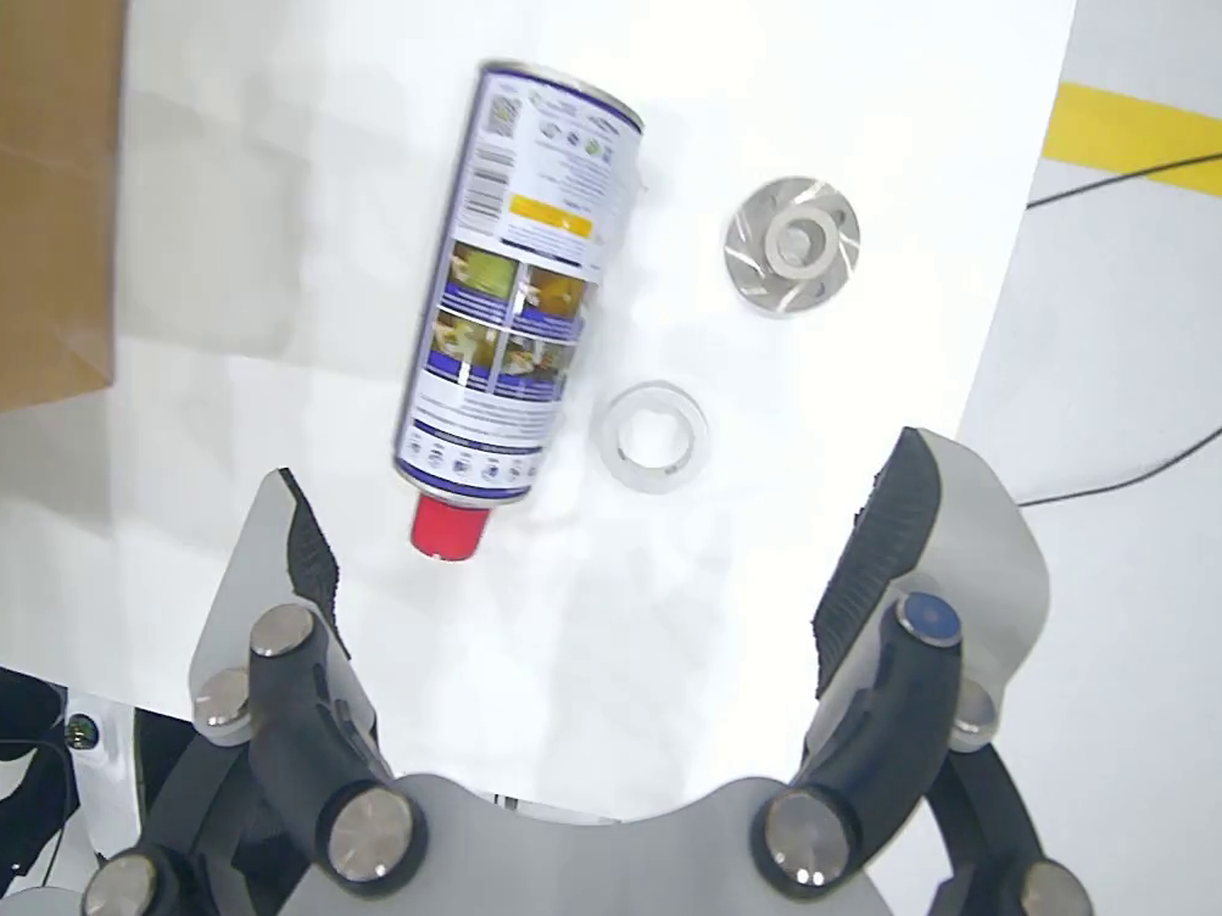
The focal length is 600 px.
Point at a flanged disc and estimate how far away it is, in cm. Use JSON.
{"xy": [793, 245], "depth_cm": 27.0}
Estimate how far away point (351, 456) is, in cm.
31.0
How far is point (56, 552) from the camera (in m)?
0.337
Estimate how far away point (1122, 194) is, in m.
0.738
